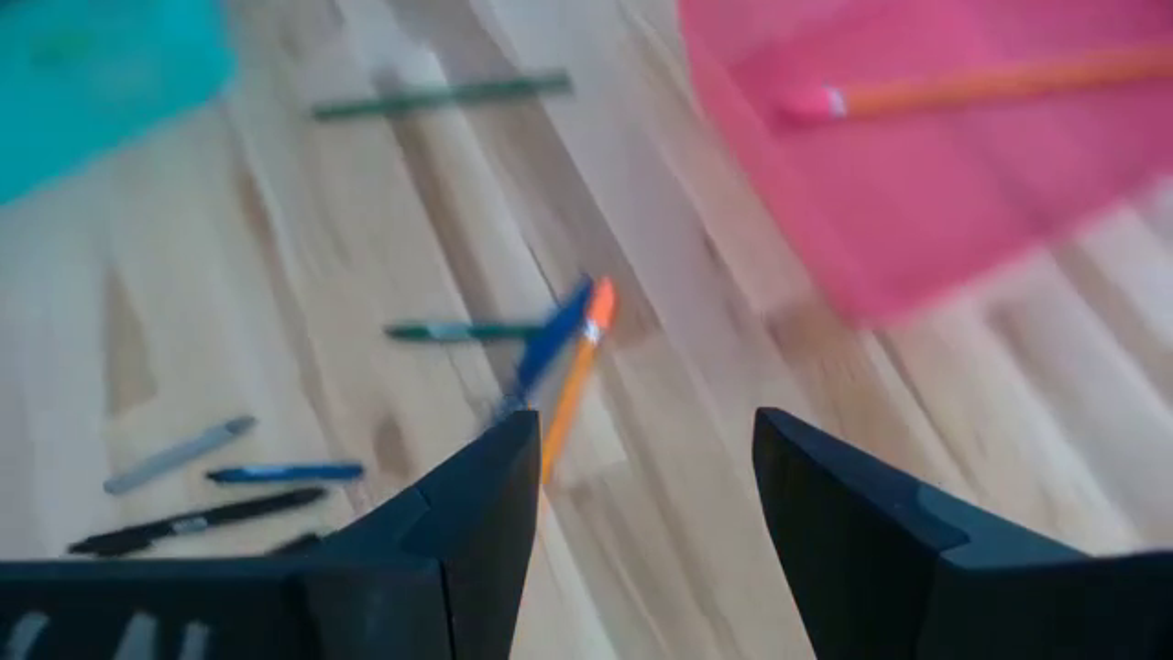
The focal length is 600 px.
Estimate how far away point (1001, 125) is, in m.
0.299
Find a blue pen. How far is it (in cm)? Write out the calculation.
Location: (559, 329)
Opposite edges: (495, 418), (593, 281)
Size in pixels = √((593 − 495)² + (418 − 281)²) = 168 px
Actual size ≈ 8.6 cm
Depth = focal length × actual size / size in pixels = 600 × 8.6 / 168 = 30.7 cm
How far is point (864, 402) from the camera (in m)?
0.277
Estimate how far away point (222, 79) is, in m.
0.381
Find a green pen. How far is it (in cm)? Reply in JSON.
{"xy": [437, 332], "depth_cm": 31.7}
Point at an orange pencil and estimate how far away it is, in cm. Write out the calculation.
Location: (600, 312)
Opposite edges: (543, 483), (611, 281)
Size in pixels = √((611 − 543)² + (483 − 281)²) = 213 px
Actual size ≈ 10.6 cm
Depth = focal length × actual size / size in pixels = 600 × 10.6 / 213 = 29.9 cm
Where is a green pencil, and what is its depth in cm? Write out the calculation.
Location: (416, 99)
Opposite edges: (314, 116), (568, 77)
Size in pixels = √((568 − 314)² + (116 − 77)²) = 257 px
Actual size ≈ 16.0 cm
Depth = focal length × actual size / size in pixels = 600 × 16.0 / 257 = 37.4 cm
